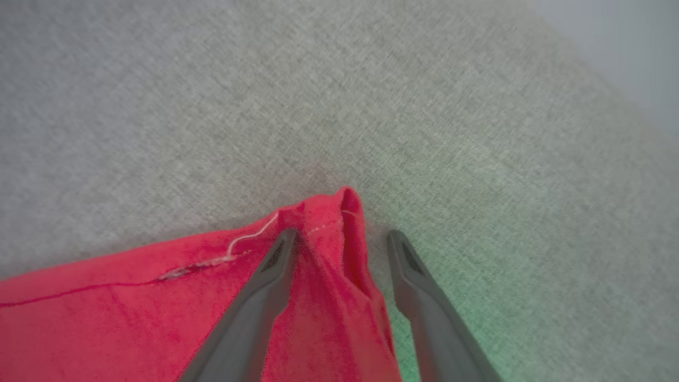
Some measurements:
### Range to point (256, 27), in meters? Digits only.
0.112

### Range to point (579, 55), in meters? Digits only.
0.117

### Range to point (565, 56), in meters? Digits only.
0.117

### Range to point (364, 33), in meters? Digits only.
0.113

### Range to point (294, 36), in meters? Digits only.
0.113

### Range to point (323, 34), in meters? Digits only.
0.113

